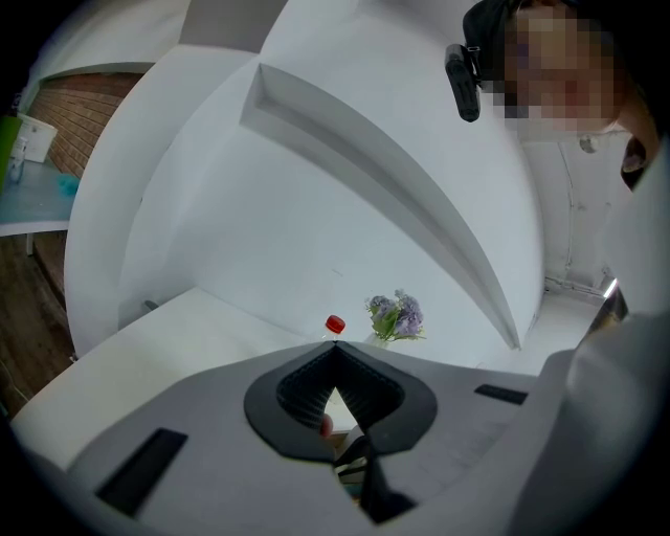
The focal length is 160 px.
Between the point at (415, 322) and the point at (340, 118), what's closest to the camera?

point at (415, 322)

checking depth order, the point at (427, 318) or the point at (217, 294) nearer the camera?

point at (217, 294)

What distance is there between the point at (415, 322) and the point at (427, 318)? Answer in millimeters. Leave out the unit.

606

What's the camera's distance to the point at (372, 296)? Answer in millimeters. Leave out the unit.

649

